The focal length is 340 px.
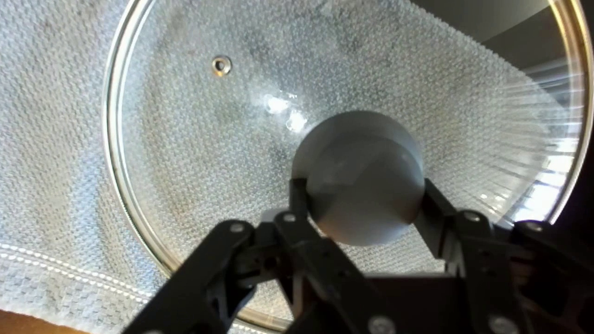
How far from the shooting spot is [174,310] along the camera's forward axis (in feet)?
0.266

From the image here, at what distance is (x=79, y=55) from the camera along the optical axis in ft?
0.682

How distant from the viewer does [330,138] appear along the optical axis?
0.152 m

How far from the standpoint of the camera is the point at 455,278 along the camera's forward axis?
97 mm

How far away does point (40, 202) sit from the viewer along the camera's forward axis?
244mm

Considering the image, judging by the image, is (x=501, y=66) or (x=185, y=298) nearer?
(x=185, y=298)

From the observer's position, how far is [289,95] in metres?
0.222

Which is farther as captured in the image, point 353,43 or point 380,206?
point 353,43

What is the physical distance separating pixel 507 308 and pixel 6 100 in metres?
0.280

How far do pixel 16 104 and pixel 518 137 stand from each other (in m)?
0.332

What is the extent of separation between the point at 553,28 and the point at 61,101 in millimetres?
314

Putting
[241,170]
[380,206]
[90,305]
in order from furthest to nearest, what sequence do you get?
[90,305] > [241,170] > [380,206]

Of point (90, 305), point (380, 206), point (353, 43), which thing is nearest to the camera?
point (380, 206)

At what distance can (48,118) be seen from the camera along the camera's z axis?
0.222m

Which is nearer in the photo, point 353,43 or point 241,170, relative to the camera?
point 353,43

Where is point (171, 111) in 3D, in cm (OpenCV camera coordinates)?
(-8.4, -3.7, 22.3)

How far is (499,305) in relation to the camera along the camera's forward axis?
0.245 ft

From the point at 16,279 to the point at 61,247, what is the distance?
51mm

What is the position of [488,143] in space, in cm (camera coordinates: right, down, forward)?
(13.2, -1.7, 23.7)

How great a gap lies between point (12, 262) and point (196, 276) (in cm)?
25.9

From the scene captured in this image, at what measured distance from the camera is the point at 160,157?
23.5 centimetres

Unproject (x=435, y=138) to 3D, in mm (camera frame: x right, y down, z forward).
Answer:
(95, -21, 236)

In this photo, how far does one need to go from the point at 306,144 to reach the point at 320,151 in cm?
1.3
